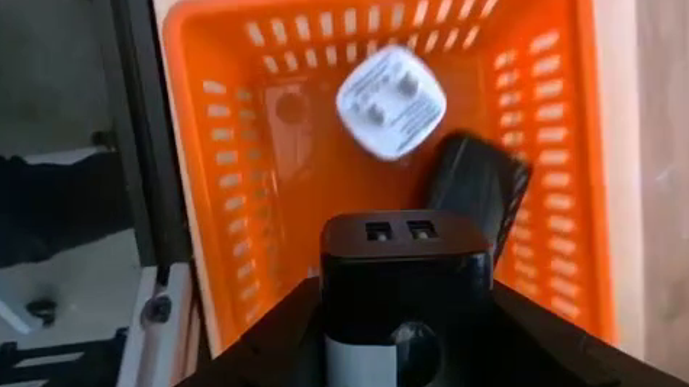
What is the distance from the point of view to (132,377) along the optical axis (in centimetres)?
16.1

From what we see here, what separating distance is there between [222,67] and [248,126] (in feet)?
0.082

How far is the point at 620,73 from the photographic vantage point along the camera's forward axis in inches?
7.27

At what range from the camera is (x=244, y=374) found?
6.3 cm

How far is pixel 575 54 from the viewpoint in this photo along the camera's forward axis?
127mm

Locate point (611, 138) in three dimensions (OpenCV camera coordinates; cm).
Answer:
(10.9, -2.2, 18.7)

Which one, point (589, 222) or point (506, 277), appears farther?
point (506, 277)

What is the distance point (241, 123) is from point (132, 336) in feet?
0.286

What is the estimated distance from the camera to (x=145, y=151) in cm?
18.9

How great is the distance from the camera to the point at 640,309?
0.193 m

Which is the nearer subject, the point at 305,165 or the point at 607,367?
the point at 607,367

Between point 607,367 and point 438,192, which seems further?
point 438,192

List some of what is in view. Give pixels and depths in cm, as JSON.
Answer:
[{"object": "black charger block", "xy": [405, 318], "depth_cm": 8.3}, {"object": "orange tray", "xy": [240, 128], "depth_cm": 16.3}]

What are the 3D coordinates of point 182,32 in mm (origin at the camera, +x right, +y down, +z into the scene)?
(-43, -42, 127)

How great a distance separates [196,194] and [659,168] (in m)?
0.180

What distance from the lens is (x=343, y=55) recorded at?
0.168 m

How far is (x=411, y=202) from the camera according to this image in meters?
0.186

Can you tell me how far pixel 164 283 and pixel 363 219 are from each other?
0.115 metres
